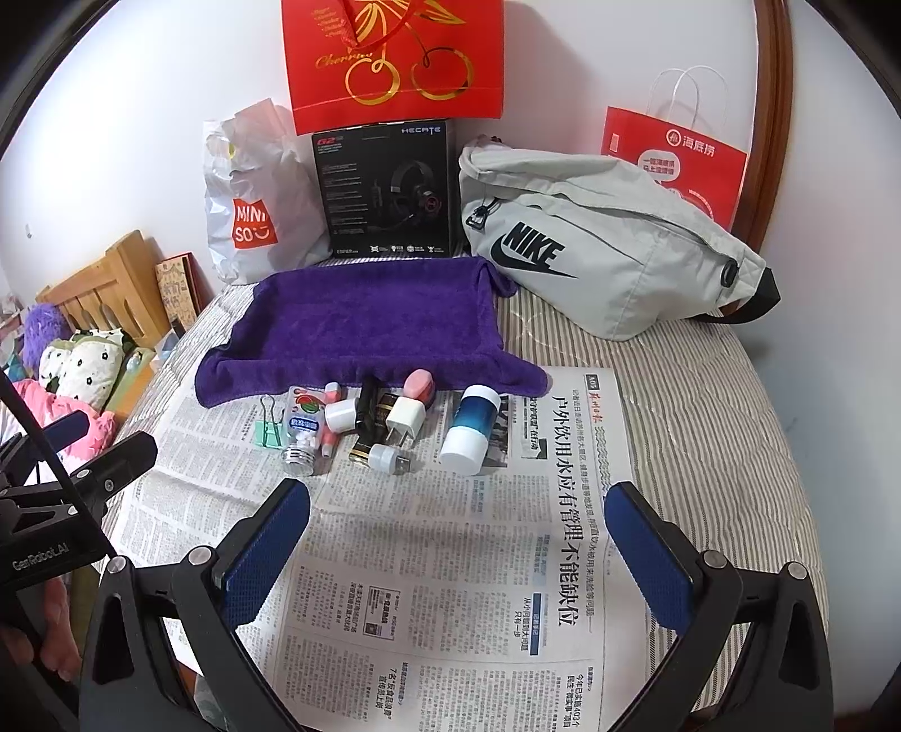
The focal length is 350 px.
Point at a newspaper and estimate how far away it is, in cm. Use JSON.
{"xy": [433, 598], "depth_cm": 21.4}
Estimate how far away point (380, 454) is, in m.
0.28
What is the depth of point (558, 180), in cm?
38.4
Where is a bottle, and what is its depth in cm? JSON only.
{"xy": [304, 415], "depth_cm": 29.3}
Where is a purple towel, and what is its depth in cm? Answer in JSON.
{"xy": [314, 326], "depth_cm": 42.8}
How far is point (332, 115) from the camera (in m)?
0.37
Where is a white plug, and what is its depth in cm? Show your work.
Position in the image: (405, 420)
Endpoints: (388, 415), (419, 429)
Apparent span = √((419 − 388)² + (429 − 415)²) = 34 px
Actual span ≈ 3.0 cm
Distance from the camera = focal length × actual span / apparent span = 350 × 3.0 / 34 = 30.9 cm
